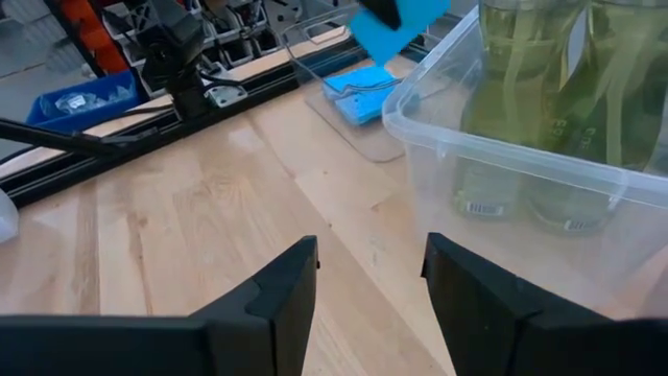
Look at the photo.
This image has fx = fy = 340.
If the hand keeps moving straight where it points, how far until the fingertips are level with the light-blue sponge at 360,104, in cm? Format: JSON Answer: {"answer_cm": 39.6}
